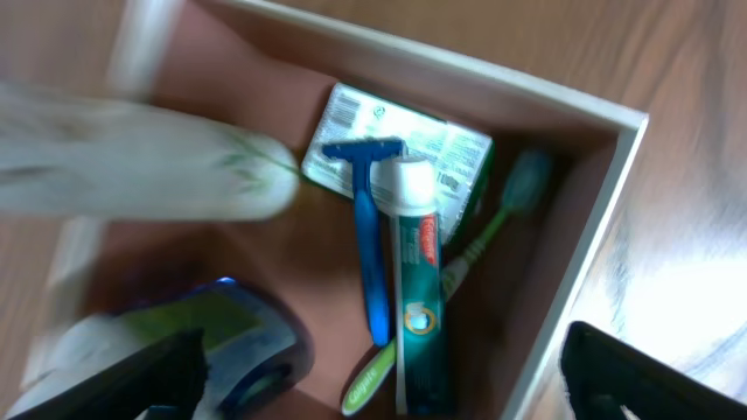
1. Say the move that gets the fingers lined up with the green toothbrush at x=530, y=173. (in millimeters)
80 to the right, then 4 up
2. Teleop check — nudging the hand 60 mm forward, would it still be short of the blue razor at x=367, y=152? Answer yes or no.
yes
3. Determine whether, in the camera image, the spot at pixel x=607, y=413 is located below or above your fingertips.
below
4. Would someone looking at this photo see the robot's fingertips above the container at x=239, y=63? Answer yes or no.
no
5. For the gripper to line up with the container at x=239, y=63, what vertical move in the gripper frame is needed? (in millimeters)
52 up
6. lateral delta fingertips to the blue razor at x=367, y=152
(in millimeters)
4 to the left
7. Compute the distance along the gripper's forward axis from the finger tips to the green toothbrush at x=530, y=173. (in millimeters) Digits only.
112
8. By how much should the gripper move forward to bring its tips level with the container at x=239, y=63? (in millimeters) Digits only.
167
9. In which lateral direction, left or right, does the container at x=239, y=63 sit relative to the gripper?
left
